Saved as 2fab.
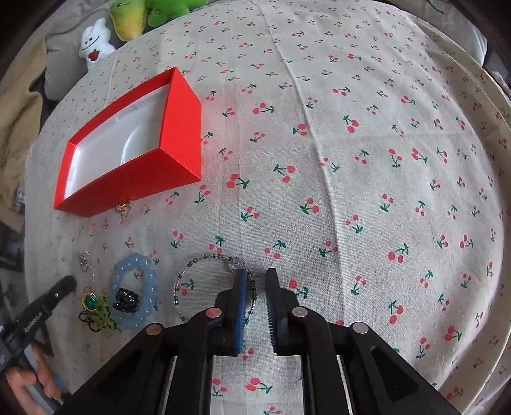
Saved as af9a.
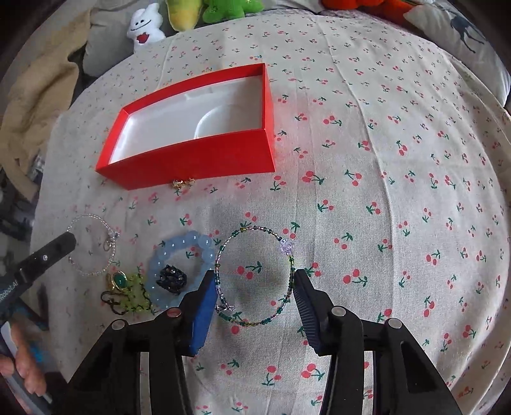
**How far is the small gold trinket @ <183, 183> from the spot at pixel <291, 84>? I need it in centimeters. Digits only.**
17.3

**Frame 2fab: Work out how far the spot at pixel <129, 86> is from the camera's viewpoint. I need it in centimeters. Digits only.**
20.7

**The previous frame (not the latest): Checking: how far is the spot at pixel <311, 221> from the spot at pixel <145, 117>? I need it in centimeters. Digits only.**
16.6

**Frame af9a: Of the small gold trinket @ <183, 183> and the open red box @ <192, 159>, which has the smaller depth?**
open red box

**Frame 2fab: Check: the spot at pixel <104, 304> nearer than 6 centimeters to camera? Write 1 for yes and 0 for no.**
0

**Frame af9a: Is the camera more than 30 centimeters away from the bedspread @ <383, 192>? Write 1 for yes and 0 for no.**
0

